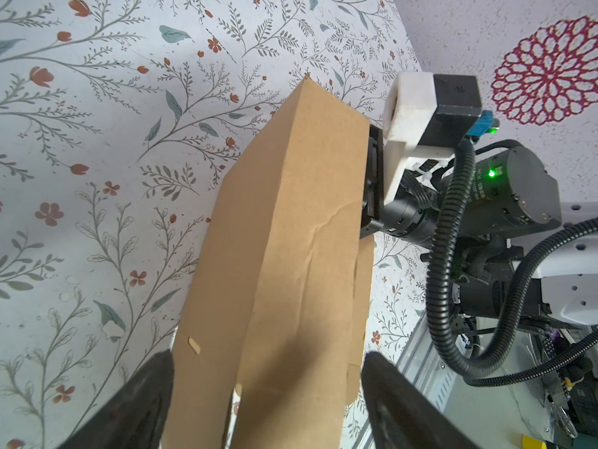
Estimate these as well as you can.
Question: What's the z-distance of pixel column 350, row 238 from the camera?
A) 14 cm
B) 8 cm
Answer: A)

Question: Quick one: depth of pixel column 401, row 204?
A) 2 cm
B) 21 cm
C) 5 cm
D) 10 cm
Answer: B)

Question: In terms of depth, which comes first from the camera: pixel column 478, row 73 or pixel column 505, row 231?
A) pixel column 478, row 73
B) pixel column 505, row 231
Answer: B)

Question: Answer this for the image: pixel column 60, row 195 closer to the camera than pixel column 372, row 41?
A) Yes
B) No
Answer: A)

Question: Pixel column 372, row 41 and pixel column 60, row 195: distance?
A) 52 cm
B) 183 cm
C) 98 cm
Answer: A)

